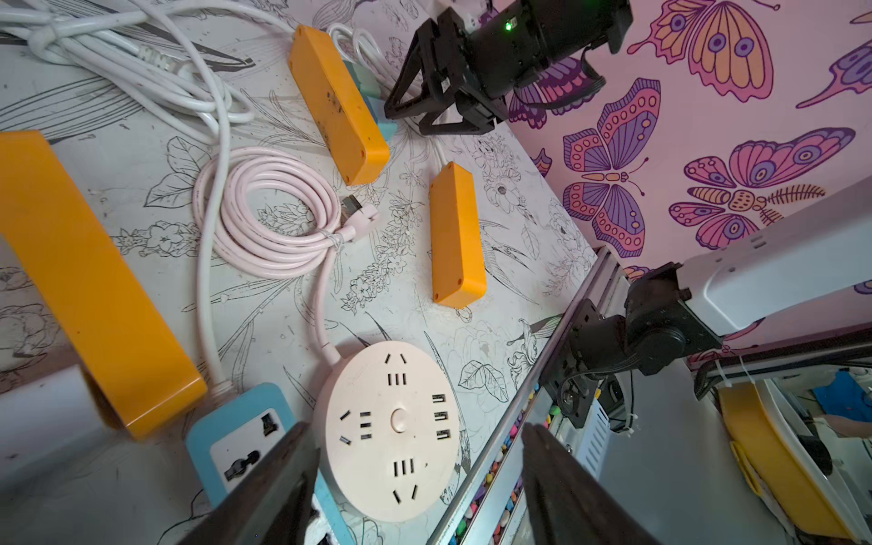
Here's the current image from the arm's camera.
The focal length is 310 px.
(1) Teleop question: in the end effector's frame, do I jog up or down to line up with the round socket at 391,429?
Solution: down
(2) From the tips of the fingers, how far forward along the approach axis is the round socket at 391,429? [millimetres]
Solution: approximately 82 millimetres
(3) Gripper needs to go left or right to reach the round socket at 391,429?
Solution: left
